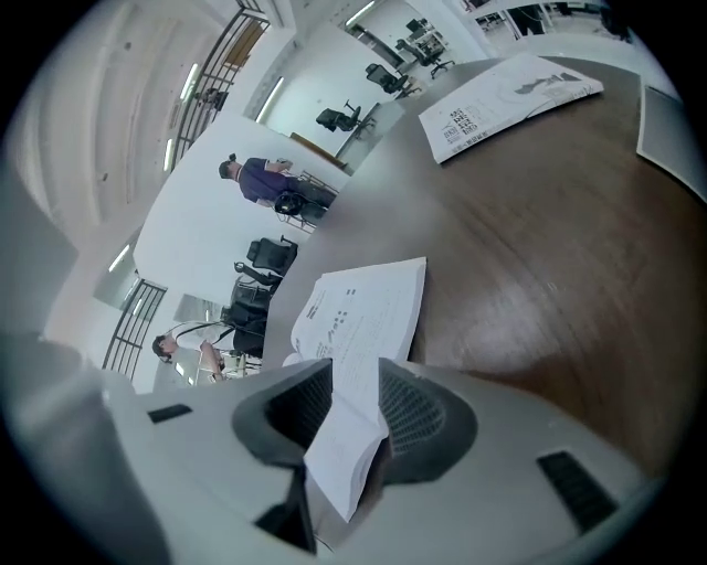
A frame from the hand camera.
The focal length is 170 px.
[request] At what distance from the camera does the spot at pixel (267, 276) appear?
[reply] 264.0 centimetres
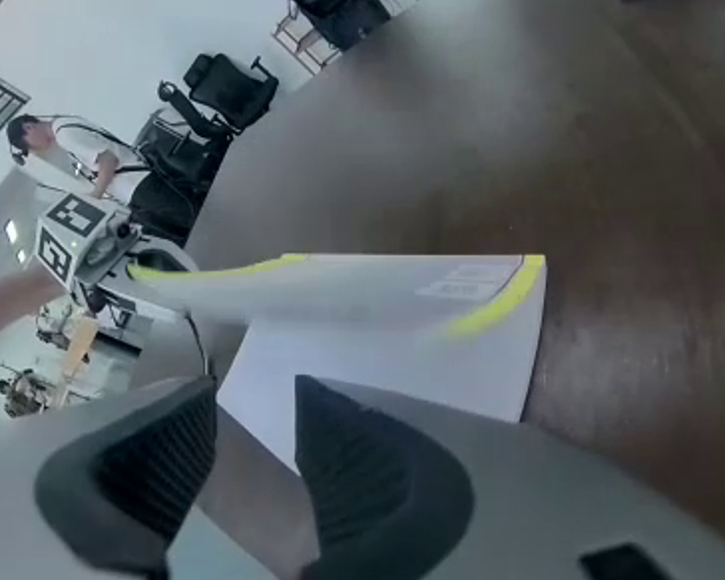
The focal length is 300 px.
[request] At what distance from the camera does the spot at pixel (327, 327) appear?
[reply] 28.4 centimetres
